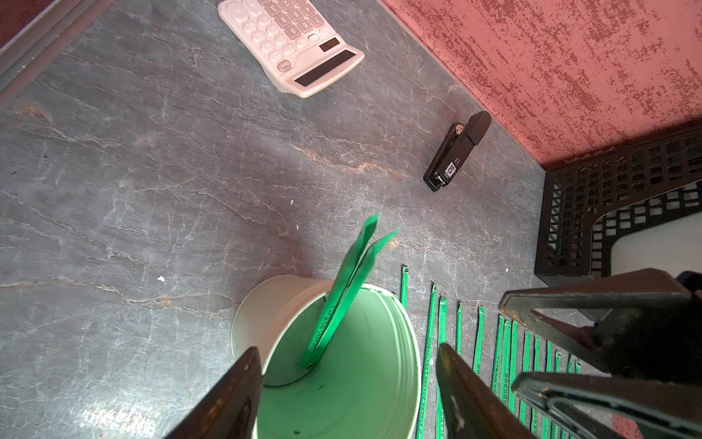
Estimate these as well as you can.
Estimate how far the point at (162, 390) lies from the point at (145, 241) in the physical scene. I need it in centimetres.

12.4 cm.

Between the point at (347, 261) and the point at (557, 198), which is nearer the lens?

The point at (347, 261).

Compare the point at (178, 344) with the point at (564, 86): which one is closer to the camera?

The point at (178, 344).

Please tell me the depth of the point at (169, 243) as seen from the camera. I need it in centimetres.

23.4 cm.

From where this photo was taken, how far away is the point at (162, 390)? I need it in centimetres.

21.6 cm.

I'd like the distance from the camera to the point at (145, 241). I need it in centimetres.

22.6 cm.

